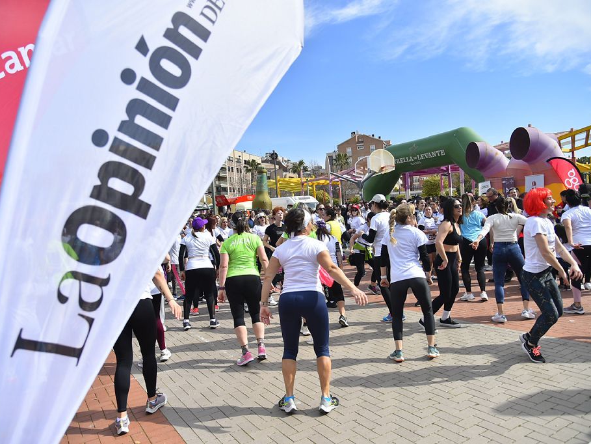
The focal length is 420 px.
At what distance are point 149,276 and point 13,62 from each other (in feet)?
6.86

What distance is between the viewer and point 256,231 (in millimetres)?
10470

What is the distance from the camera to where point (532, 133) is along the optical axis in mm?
15484

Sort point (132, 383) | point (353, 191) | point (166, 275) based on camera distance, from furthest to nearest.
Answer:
point (353, 191) → point (166, 275) → point (132, 383)

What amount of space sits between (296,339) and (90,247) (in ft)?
9.41

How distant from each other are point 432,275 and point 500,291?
14.4ft

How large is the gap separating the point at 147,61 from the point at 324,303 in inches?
114

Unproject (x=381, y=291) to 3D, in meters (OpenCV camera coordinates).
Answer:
(1.30, 1.05, 6.30)

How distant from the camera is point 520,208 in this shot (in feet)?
33.7

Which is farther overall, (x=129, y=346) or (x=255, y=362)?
(x=255, y=362)

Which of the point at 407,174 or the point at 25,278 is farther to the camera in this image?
the point at 407,174

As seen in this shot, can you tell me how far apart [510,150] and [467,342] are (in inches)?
525

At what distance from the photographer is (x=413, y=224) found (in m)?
5.69

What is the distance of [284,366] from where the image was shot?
152 inches

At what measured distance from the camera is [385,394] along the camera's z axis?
165 inches

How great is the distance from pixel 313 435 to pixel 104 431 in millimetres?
1961

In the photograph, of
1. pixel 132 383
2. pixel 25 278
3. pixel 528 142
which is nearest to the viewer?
pixel 25 278

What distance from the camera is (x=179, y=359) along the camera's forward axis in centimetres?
581

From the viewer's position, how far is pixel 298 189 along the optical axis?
5482 centimetres

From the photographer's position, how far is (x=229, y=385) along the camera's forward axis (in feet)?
15.5

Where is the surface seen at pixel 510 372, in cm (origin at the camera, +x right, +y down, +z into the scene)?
(228, 160, 447)

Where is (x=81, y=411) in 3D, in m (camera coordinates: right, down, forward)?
(-2.19, 1.93, 4.28)

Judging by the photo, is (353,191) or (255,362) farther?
(353,191)
